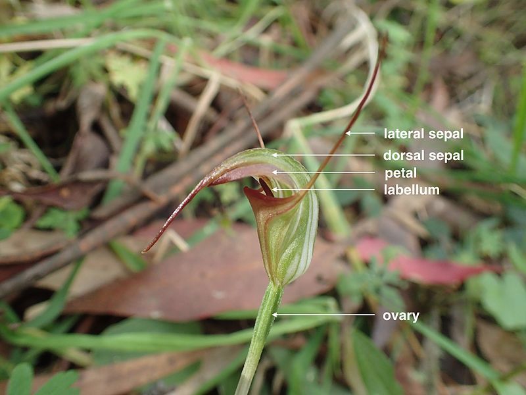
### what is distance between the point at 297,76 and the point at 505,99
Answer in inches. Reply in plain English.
In the real scene, the point at 297,76 and the point at 505,99 are separated by 4.6 in, point to point.

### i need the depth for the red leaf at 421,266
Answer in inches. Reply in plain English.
Looking through the camera, the red leaf at 421,266 is about 10.9 in away.

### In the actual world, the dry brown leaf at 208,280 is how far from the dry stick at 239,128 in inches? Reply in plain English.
The distance separating the dry brown leaf at 208,280 and the dry stick at 239,128 is roughly 2.5 in.

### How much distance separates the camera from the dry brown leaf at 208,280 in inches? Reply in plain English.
The range from the camera to the dry brown leaf at 208,280 is 9.8 in.

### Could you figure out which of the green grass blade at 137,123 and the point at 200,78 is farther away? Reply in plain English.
Comparing the green grass blade at 137,123 with the point at 200,78, the object at greater depth is the point at 200,78.

